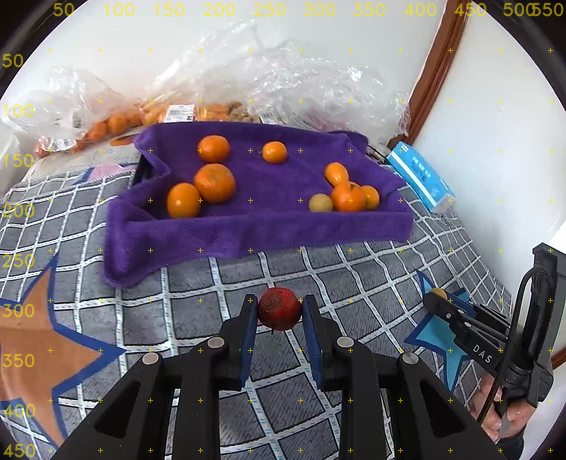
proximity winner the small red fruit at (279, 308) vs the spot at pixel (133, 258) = The small red fruit at (279, 308)
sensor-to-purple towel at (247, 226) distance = 16.7 cm
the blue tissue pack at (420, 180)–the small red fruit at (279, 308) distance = 40.1 cm
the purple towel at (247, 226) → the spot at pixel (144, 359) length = 12.3 cm
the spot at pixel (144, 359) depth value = 6.1 cm
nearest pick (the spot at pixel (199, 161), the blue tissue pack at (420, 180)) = The spot at pixel (199, 161)
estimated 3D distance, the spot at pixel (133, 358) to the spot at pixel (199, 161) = 23.3 cm
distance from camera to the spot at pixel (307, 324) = 10.0 cm
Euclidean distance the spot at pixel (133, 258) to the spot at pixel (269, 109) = 32.1 cm
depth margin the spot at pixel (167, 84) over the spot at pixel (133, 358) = 15.7 cm
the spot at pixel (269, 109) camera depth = 32.1 cm
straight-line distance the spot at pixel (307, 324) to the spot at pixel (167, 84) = 41.4 cm
